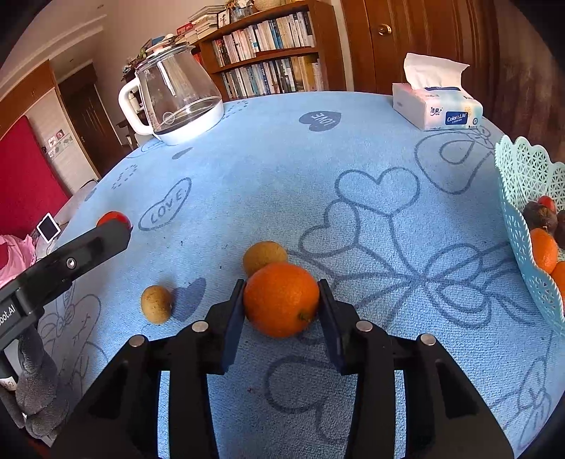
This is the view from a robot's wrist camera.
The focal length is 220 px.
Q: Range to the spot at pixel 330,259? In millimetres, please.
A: 138
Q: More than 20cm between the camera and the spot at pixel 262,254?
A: no
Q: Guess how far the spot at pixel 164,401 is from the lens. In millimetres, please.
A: 92
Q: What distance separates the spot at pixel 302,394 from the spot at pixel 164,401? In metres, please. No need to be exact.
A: 0.09
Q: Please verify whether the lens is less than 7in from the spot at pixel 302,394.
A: yes
